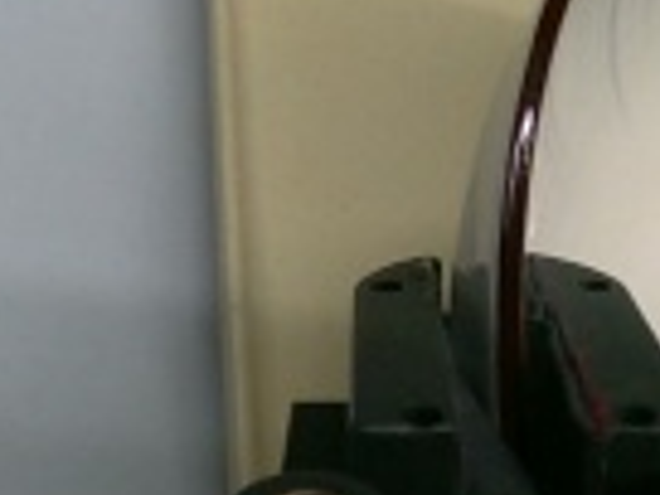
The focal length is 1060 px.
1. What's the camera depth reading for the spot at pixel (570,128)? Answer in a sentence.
The depth is 0.173 meters.
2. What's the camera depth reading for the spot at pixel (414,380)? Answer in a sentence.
The depth is 0.087 meters.
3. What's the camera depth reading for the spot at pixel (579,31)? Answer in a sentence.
The depth is 0.169 meters.
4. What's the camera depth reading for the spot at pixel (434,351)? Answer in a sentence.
The depth is 0.093 meters.
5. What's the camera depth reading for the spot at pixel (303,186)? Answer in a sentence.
The depth is 0.225 meters.
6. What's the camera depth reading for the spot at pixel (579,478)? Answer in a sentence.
The depth is 0.078 meters.
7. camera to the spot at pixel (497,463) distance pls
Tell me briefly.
Estimated at 0.087 meters.
